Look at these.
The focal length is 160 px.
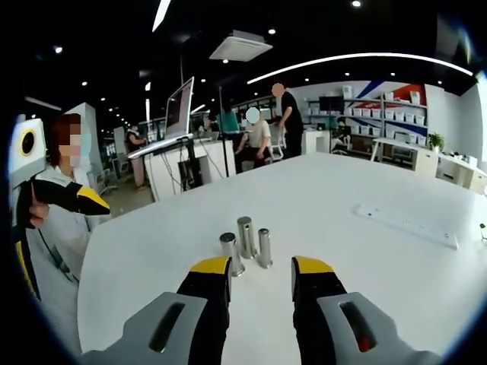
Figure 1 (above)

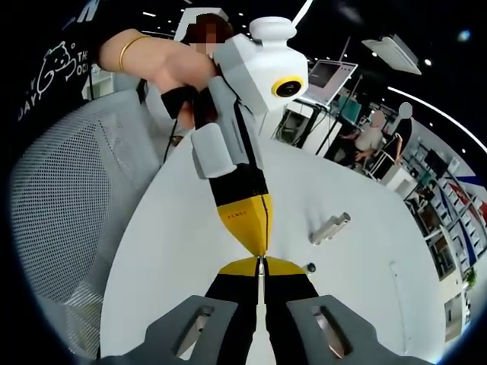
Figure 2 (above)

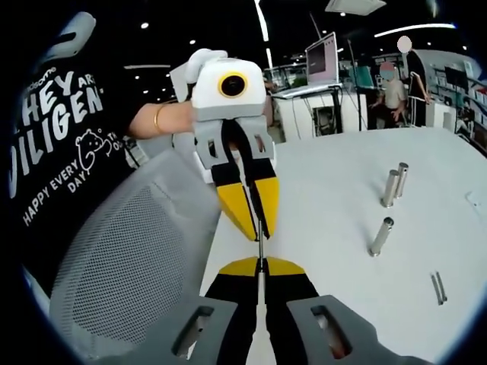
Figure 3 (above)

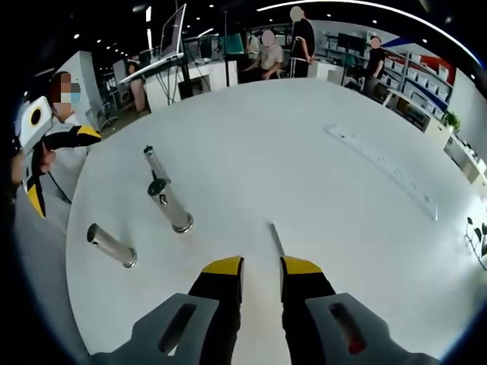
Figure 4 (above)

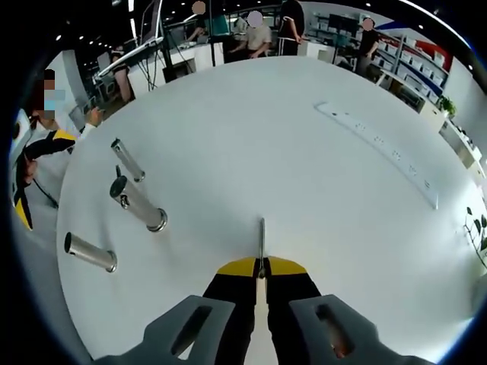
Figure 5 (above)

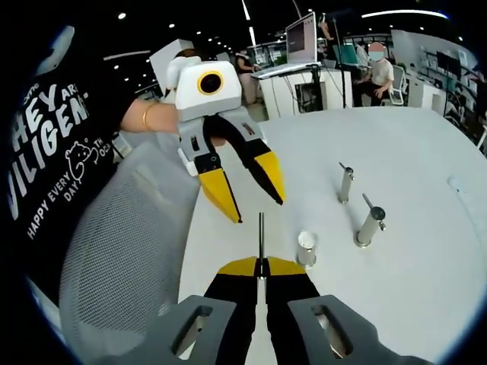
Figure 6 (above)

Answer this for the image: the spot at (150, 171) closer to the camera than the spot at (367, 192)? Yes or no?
no

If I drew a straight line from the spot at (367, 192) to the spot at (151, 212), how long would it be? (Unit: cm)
38.3

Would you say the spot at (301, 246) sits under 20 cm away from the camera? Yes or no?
yes

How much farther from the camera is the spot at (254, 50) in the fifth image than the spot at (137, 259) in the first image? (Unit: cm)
150.9

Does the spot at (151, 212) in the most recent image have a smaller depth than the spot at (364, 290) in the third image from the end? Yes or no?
no

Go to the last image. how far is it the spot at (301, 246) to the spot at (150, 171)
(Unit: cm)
29.7

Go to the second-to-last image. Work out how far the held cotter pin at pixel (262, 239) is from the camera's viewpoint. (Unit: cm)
13.3

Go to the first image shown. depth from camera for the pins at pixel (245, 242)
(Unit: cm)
21.7

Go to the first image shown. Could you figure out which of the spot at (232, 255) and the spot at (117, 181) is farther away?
spot at (117, 181)

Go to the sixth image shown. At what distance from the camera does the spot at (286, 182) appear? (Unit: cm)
29.6

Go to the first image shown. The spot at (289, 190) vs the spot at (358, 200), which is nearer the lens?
spot at (358, 200)

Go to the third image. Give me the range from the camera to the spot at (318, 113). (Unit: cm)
224.0

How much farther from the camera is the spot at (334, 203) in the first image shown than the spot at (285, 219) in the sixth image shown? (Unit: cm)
12.1

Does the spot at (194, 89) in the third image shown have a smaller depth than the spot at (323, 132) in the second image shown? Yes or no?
yes

